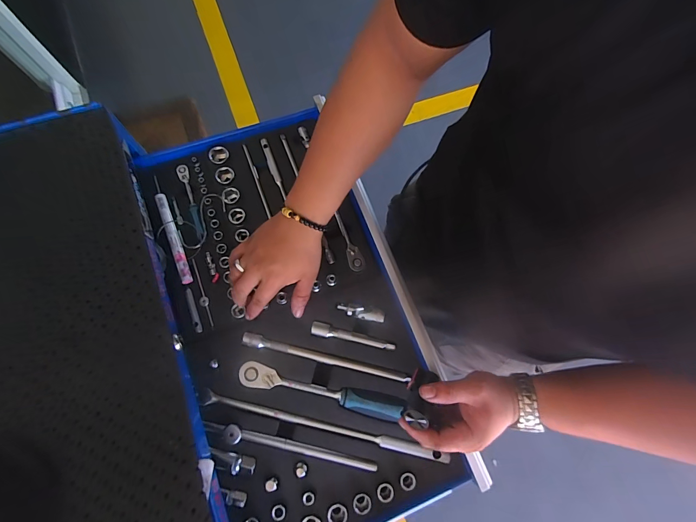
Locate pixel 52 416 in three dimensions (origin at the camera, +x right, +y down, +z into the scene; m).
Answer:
(-0.311, 0.163, 0.346)

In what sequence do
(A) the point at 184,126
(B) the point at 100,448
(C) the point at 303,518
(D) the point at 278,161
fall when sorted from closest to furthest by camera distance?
(B) the point at 100,448
(C) the point at 303,518
(D) the point at 278,161
(A) the point at 184,126

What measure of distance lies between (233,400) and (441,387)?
10.58 inches

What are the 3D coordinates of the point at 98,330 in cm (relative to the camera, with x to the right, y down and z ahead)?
(-28.1, 7.8, 37.1)

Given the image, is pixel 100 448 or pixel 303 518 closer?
pixel 100 448

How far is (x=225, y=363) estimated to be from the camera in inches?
17.65

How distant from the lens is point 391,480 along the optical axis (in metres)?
0.419

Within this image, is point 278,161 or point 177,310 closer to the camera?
point 177,310

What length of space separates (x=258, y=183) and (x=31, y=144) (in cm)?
27.4

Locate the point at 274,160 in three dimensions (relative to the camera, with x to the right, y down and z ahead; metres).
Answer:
(-0.119, -0.164, 0.534)

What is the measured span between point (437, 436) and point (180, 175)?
1.652 ft

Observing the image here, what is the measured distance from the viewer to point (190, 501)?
32.8 centimetres

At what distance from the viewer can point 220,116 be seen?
1591 millimetres

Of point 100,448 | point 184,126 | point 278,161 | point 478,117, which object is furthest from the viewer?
point 184,126

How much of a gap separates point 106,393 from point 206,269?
0.189 metres

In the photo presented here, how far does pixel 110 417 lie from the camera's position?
13.84 inches

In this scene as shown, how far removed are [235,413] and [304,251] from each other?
0.232 metres

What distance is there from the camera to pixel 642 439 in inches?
12.64

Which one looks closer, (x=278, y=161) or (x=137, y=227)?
(x=137, y=227)

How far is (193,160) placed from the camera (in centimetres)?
51.4

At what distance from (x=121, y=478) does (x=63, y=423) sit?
8.7 centimetres

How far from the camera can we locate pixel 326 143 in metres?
0.375

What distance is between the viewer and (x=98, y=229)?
0.401m
